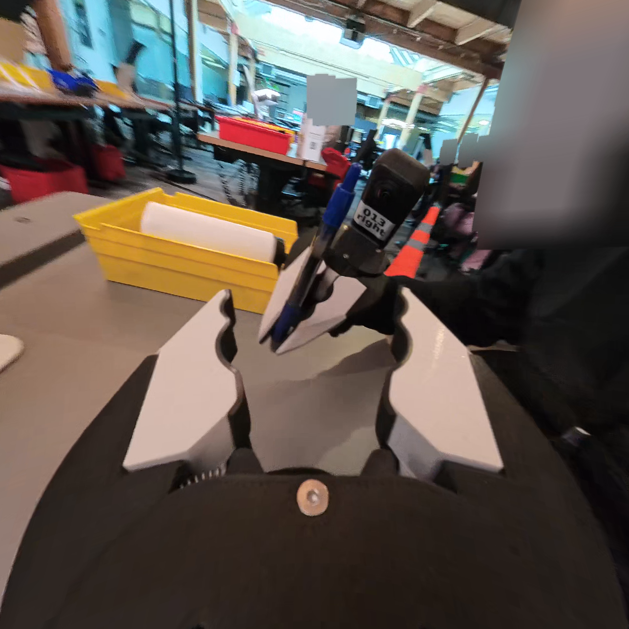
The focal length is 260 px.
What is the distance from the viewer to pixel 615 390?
0.726ft

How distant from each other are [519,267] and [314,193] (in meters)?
2.251

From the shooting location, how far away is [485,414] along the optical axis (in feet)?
0.224

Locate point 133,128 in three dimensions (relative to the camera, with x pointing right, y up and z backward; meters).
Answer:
(-2.239, 2.300, -3.270)

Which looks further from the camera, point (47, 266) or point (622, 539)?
point (47, 266)

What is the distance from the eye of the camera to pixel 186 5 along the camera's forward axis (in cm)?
464.6

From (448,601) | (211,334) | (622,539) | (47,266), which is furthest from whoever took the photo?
(47,266)

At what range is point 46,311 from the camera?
1.147 ft

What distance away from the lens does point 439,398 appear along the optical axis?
0.239 ft

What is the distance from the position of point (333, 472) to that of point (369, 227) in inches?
9.75

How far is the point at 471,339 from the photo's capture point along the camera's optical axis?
1.345ft

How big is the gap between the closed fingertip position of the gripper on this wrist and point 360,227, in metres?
0.146

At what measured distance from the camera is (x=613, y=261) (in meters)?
0.252

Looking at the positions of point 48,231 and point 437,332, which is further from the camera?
point 48,231

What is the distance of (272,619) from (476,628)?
0.028m

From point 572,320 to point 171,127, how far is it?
5.088m

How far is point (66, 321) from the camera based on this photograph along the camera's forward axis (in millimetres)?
343

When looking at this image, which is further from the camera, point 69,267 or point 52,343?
point 69,267

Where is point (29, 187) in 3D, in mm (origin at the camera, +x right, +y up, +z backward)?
(-2054, 917, -1901)

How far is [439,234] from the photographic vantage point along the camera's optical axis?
2556 mm

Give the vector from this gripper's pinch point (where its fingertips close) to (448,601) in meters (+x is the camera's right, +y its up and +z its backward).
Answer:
(0.019, -0.057, 0.114)

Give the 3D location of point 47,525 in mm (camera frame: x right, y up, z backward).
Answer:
(-50, -39, -49)

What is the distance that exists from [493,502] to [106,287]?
516mm

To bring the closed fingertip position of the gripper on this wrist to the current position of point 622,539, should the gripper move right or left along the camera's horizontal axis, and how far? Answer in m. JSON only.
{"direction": "right", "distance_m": 0.228}

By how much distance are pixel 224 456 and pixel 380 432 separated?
4.4 cm

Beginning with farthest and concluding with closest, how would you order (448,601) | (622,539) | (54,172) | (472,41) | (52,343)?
(472,41)
(54,172)
(52,343)
(622,539)
(448,601)

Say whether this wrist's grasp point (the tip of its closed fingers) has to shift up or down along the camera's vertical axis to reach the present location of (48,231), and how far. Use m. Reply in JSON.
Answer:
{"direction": "up", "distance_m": 0.142}
